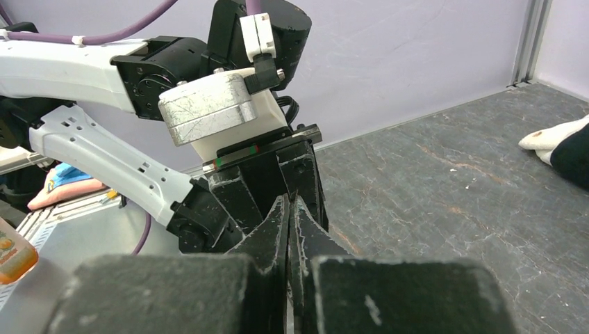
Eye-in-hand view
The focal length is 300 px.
* **the spot at pixel column 378, row 195 z-depth:** 529 millimetres
* **the spot at pixel column 183, row 42 vs the spot at pixel column 499, row 236 farther:** The spot at pixel column 499, row 236
* **depth to the spot at pixel column 390, row 30:** 637 millimetres
* **camera proximity the spot at pixel column 164, row 55 vs the spot at pixel column 305, row 170:** The spot at pixel column 305, row 170
* **the spot at pixel column 19, row 67 depth (from camera):** 295 millimetres
